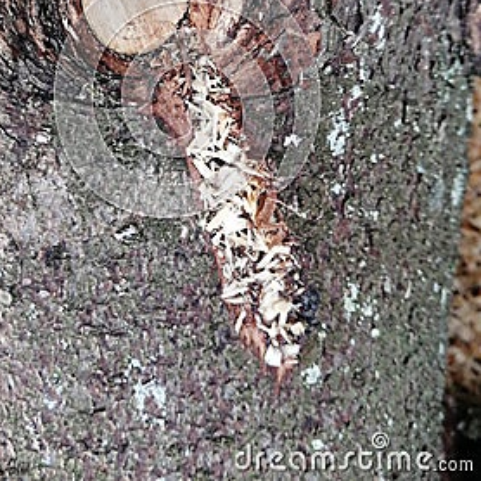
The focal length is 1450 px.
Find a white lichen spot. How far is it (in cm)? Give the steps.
Position in the image: (338, 134)
Endpoints: (336, 156), (341, 111)
Apparent size = sqrt((341 - 336)**2 + (156 - 111)**2) = 45 px
Actual size ~ 1.6 cm
Distance = focal length * actual size / apparent size = 1450 * 1.6 / 45 = 51.6 cm
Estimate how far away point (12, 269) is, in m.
0.496
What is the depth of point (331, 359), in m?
0.525
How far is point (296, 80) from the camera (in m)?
0.511
